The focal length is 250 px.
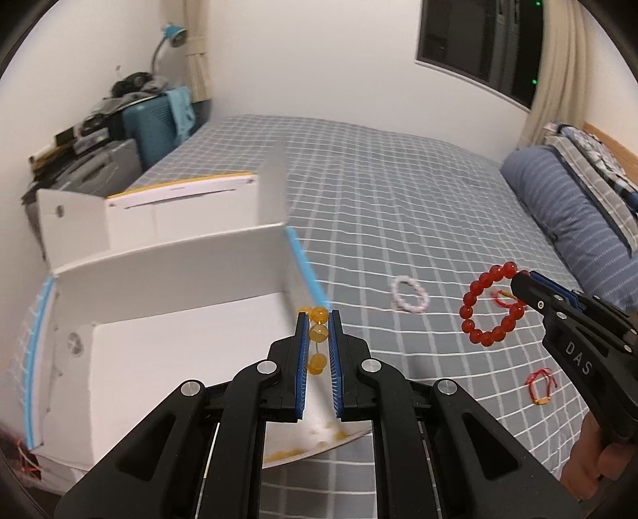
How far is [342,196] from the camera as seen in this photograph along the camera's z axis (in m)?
0.608

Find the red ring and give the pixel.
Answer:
[489, 306]

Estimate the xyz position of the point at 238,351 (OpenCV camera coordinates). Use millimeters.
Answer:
(-98, 112, 280)

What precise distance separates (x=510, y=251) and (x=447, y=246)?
0.240 metres

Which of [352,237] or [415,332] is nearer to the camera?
[415,332]

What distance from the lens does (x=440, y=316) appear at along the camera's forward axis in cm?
34.3

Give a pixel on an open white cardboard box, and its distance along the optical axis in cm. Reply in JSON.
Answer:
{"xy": [167, 327], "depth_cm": 28.5}

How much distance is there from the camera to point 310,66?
2.762 ft

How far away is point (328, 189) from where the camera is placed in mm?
631

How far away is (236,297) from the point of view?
331mm

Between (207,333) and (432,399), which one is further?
(207,333)

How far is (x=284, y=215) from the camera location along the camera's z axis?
28.4 centimetres

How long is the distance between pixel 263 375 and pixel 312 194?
571 mm

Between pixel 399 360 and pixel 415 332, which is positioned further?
pixel 415 332

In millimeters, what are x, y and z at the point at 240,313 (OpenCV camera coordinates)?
(-106, 71, 320)

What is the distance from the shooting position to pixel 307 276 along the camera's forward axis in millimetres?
230

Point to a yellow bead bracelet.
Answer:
(317,333)

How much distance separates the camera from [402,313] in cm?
34.5

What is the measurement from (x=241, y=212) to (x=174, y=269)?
0.785ft

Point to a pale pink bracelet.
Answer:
[409, 295]

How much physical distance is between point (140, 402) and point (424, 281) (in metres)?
0.468
